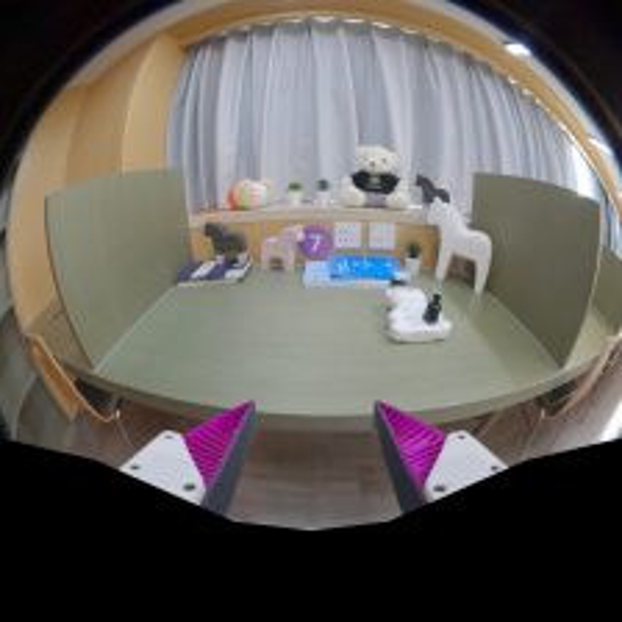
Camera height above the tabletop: 284 millimetres
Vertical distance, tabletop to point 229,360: 0 millimetres
